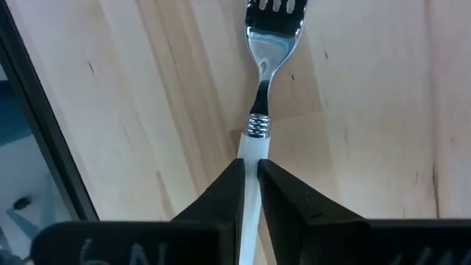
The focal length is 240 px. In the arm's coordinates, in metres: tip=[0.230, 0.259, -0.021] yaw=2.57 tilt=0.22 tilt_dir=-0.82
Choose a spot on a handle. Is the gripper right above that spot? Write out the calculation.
Handle: pixel (254, 146)
Where the gripper would land: (257, 173)
Error right in the image: about -0.001 m
Error up in the image: about 0.015 m
Image right, in the arm's axes = (cos(yaw), sin(yaw)) = (cos(2.57), sin(2.57)) = (-0.841, 0.541)
Image up, in the arm's axes = (-sin(yaw), cos(yaw)) = (-0.541, -0.841)
Move = error right * image right + error up * image up = -0.001 * (-0.841, 0.541) + 0.015 * (-0.541, -0.841) = (-0.007, -0.013) m
Goal = tip + move = (0.230, 0.259) + (-0.007, -0.013) = (0.223, 0.246) m
Distance to move = sqrt((-0.007)^2 + (-0.013)^2) = 0.015 m
Lined up (within 0.02 m)? 0.015 < 0.02, so yes
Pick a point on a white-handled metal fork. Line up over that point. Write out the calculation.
White-handled metal fork: pixel (274, 26)
Where the gripper would land: (257, 173)
Error right in the image: about 0.005 m
Error up in the image: about 0.061 m
Image right, in the arm's axes = (cos(yaw), sin(yaw)) = (cos(2.57), sin(2.57)) = (-0.841, 0.541)
Image up, in the arm's axes = (-sin(yaw), cos(yaw)) = (-0.541, -0.841)
Move = error right * image right + error up * image up = 0.005 * (-0.841, 0.541) + 0.061 * (-0.541, -0.841) = (-0.037, -0.049) m
Goal = tip + move = (0.230, 0.259) + (-0.037, -0.049) = (0.193, 0.210) m
Distance to move = sqrt((-0.037)^2 + (-0.049)^2) = 0.061 m
Lined up already (within 0.02 m)? 0.061 >= 0.02, so no
